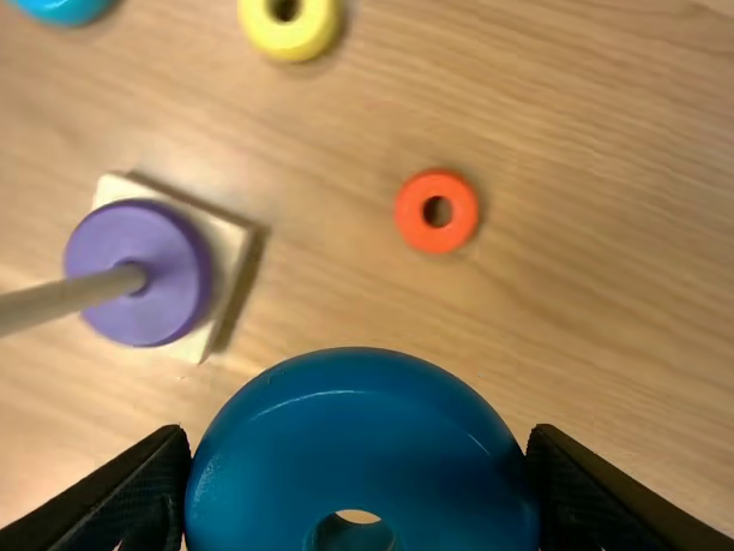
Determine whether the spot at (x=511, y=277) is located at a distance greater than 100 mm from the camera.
Yes.
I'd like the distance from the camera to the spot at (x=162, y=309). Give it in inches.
9.1 in.
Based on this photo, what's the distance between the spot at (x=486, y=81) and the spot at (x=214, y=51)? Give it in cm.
14.6 cm.
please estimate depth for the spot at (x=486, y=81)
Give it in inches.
9.7 in.
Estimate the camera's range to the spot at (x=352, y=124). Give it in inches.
9.9 in.
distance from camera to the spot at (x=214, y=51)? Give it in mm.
249 mm.
